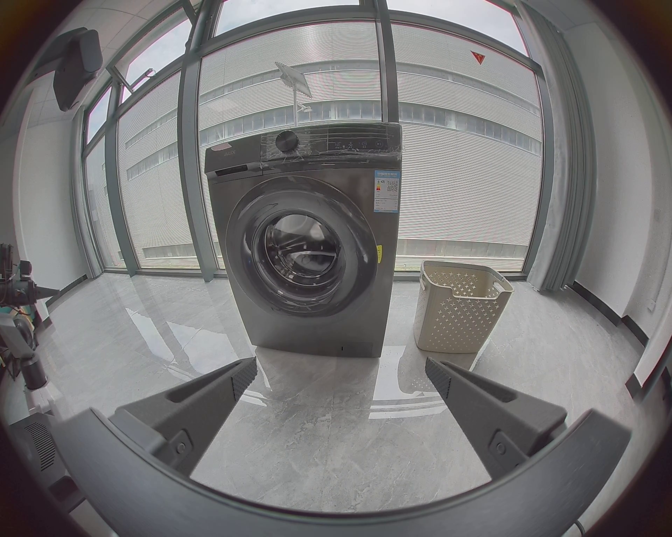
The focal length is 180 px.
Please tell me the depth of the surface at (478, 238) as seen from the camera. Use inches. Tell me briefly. Depth: 47.1 inches.
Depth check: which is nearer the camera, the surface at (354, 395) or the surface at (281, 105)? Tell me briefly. The closer one is the surface at (354, 395).
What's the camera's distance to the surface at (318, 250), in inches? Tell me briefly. Somewhere near 23.1 inches.
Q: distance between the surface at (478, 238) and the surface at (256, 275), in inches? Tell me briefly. Estimated: 60.6 inches.
